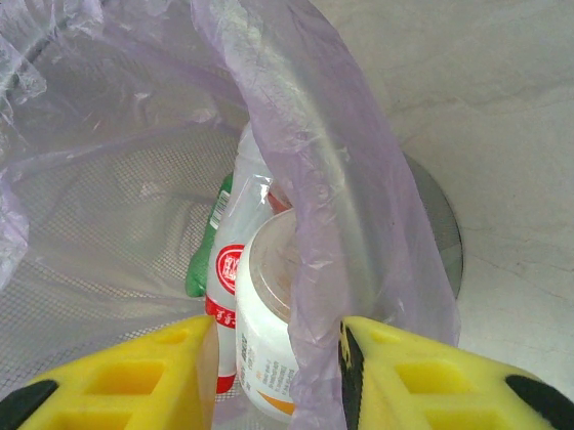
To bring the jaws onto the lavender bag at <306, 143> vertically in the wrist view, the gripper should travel 37 mm up.
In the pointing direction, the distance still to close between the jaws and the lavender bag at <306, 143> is 27 mm.
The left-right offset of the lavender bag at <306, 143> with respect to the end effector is 7 mm to the right.
